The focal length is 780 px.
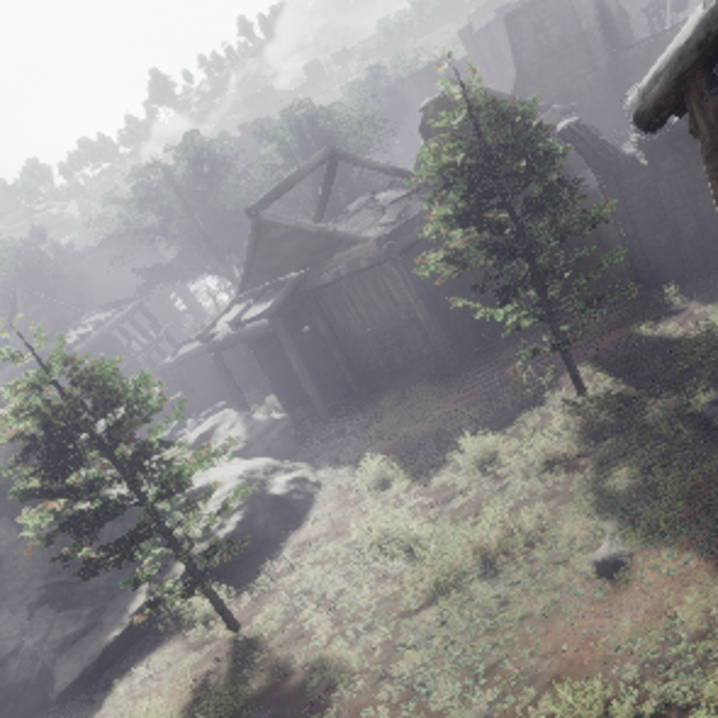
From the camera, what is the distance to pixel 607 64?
44199mm

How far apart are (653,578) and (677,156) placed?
17.0m

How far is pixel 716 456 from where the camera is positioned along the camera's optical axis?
50.2ft

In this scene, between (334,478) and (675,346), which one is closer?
(675,346)

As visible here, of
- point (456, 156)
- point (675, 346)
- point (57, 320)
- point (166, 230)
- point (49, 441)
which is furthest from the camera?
point (166, 230)

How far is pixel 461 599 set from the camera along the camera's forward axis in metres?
15.2

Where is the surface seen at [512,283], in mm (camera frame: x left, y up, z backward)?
(-3989, 1860, -20052)

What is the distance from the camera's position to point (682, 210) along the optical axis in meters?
25.6

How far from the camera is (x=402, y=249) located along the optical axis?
93.5 feet

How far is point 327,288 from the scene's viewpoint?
101 feet

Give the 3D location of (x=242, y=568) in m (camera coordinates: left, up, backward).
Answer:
(3.20, -5.97, -22.16)

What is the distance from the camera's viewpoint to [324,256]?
30.2 metres

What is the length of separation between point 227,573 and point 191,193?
3920 cm

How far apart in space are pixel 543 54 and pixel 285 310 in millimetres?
23347

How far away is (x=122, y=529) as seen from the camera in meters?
23.5

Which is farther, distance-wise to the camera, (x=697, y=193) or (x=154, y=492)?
(x=697, y=193)

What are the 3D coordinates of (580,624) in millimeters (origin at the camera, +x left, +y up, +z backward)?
(-3912, -4691, -12860)

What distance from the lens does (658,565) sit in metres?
13.2

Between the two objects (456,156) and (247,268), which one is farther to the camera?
(247,268)

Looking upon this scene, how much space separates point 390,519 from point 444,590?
11.6 feet

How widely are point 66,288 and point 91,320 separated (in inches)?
571

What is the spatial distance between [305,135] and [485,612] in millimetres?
41522

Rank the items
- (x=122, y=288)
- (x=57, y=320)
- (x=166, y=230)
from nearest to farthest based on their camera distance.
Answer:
(x=57, y=320) → (x=166, y=230) → (x=122, y=288)
